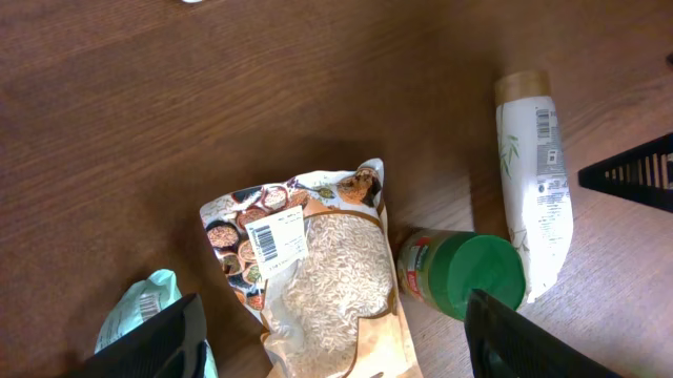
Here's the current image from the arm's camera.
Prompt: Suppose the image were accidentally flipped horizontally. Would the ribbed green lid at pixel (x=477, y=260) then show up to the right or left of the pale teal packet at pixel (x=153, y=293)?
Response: Left

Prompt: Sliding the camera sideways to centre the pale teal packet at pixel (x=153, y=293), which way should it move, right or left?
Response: Left

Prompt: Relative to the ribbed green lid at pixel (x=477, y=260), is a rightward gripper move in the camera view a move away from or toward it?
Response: Toward

